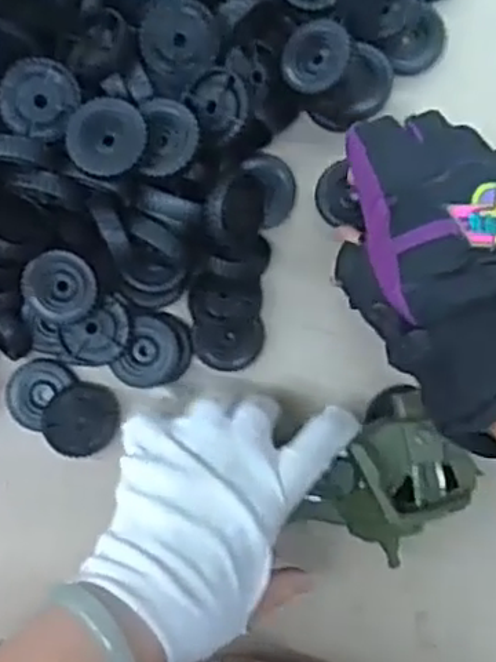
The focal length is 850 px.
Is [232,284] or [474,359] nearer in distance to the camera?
[474,359]

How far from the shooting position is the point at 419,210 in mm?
430

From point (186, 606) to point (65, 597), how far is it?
56mm

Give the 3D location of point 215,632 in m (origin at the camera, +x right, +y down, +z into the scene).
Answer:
(-0.016, 0.143, 0.406)

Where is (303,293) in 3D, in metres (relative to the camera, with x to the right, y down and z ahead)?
(0.035, -0.024, 0.537)

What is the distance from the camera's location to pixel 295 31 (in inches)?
19.44

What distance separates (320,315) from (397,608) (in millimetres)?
190

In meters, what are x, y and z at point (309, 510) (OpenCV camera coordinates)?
(0.035, 0.102, 0.487)

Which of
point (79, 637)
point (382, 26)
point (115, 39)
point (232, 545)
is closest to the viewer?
point (79, 637)

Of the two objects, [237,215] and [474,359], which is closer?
[474,359]

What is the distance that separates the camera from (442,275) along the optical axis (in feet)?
1.343

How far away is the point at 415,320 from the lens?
0.418m

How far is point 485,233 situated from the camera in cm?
42.3

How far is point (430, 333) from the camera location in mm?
413

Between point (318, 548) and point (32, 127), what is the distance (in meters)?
0.306

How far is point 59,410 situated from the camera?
0.508 meters

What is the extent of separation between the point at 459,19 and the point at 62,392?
1.090 feet

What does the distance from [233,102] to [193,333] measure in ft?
0.450

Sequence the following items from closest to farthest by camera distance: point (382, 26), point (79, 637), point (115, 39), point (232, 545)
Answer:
point (79, 637), point (232, 545), point (115, 39), point (382, 26)

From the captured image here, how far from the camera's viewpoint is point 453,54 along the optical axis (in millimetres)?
526

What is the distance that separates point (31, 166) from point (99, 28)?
87mm

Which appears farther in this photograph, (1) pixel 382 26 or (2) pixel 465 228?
(1) pixel 382 26

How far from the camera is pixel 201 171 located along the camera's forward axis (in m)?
0.483
